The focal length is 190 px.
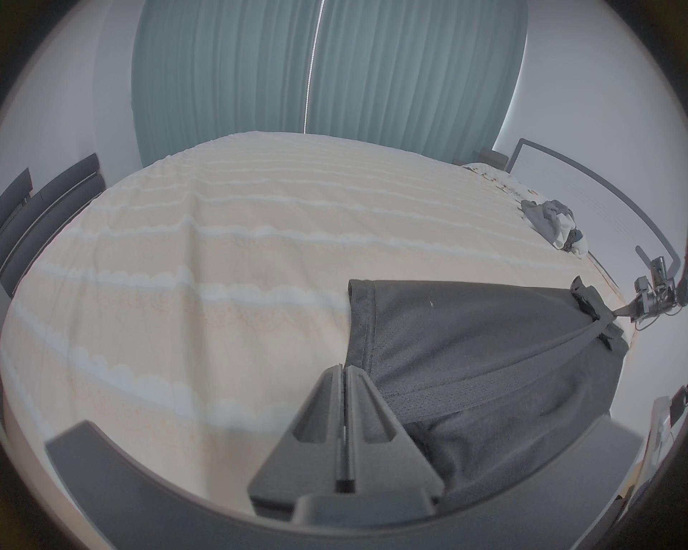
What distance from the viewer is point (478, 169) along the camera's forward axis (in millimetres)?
1085

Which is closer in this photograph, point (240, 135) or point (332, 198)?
point (332, 198)

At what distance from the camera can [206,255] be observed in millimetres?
137

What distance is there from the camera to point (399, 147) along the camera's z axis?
4.526 ft

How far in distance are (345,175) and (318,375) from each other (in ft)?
1.156

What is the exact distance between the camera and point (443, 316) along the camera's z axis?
11.6 centimetres

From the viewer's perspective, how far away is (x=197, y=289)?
0.364ft

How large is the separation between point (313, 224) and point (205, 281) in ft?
0.389

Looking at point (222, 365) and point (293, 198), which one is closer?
point (222, 365)

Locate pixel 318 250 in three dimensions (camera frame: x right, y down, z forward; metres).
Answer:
(-0.023, -0.022, 0.165)

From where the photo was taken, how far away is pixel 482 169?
1.058 m

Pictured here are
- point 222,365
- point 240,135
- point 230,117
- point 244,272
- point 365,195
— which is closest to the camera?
point 222,365

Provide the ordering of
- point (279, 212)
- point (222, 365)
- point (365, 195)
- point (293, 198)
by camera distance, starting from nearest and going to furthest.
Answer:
point (222, 365) < point (279, 212) < point (293, 198) < point (365, 195)

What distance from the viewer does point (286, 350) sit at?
10.0 cm

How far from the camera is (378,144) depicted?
4.434 feet

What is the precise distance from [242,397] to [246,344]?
30 mm

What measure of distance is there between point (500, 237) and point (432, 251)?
9.16 inches

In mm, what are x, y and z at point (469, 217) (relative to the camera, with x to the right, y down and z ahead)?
(254, -116, 322)

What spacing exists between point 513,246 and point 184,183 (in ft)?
2.044

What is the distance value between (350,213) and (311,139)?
2.382 ft

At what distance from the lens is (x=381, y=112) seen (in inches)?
45.62

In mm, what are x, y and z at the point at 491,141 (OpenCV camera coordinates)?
(1503, -1359, 1308)
